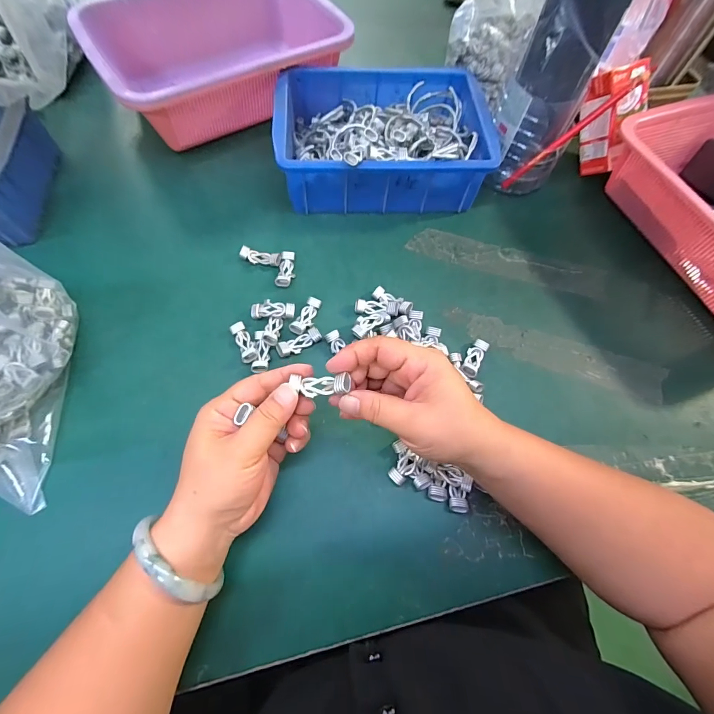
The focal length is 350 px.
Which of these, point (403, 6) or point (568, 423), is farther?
point (403, 6)

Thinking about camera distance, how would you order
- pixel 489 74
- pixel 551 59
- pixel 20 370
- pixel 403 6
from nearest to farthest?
pixel 20 370 → pixel 551 59 → pixel 489 74 → pixel 403 6

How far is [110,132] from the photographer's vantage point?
1.538 ft

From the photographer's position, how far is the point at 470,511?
0.294 meters

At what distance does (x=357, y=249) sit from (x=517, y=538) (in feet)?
1.077

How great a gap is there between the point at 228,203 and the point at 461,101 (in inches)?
12.57

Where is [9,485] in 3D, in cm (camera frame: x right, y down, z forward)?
(-27.8, 10.3, 27.8)

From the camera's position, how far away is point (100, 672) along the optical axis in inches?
7.48

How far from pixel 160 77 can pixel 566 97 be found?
1.734 feet

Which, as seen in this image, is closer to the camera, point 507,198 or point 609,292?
point 609,292

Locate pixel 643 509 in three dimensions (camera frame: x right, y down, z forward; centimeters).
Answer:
(19.2, 10.2, 23.3)

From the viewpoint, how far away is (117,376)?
1.069 feet

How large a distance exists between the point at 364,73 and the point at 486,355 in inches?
14.81

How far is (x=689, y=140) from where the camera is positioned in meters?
0.440

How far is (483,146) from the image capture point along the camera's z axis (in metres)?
0.392

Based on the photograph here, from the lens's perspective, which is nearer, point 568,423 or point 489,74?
point 568,423

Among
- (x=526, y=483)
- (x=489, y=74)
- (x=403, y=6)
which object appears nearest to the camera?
(x=526, y=483)

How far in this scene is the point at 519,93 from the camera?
37.2 centimetres

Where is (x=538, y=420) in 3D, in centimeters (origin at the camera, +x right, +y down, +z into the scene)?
(17.3, 6.0, 33.0)

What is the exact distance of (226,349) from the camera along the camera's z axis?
34.5 centimetres

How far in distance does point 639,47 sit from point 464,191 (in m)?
0.290

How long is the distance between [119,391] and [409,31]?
78.4cm

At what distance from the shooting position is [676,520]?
0.231 m
